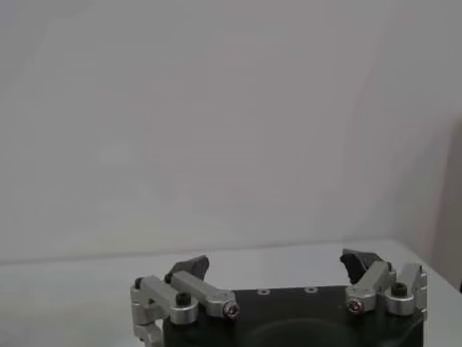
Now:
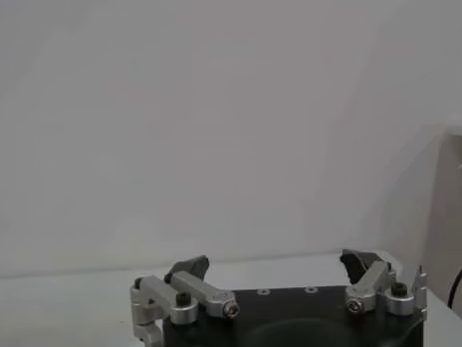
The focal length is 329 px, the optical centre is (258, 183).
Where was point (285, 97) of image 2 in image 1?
[296, 83]
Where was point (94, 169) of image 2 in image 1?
[104, 155]
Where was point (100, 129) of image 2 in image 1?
[110, 115]
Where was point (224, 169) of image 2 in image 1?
[234, 156]
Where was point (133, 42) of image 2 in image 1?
[144, 27]
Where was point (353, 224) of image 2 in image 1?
[363, 213]
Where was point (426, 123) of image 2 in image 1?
[438, 110]
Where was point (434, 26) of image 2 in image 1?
[449, 11]
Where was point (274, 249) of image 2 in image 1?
[284, 237]
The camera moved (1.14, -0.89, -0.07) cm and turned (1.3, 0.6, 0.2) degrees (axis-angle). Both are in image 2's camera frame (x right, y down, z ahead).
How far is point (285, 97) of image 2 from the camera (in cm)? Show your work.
In image 1: (296, 83)
Lens distortion: small
With the camera's turn undone = (296, 83) rotated by (-1.3, -0.6, -0.2) degrees = (292, 91)
Disparity in x = 292 - 285 = 7 px, too small to triangulate
Estimated depth ≈ 53.0 cm
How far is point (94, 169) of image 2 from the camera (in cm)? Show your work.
In image 1: (104, 155)
Lens distortion: small
With the camera's turn undone = (104, 155) rotated by (-1.3, -0.6, -0.2) degrees = (100, 163)
Disparity in x = 100 - 94 = 6 px, too small to triangulate
Estimated depth ≈ 53.3 cm
